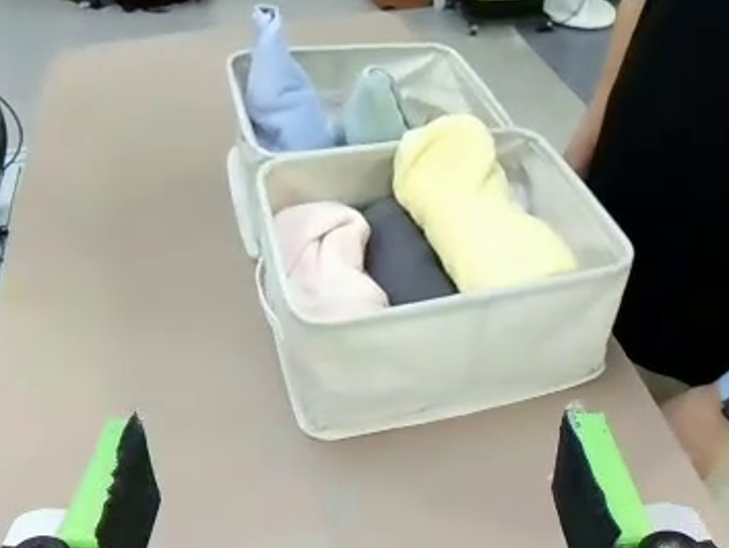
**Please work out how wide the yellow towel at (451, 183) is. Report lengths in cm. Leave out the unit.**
8.3

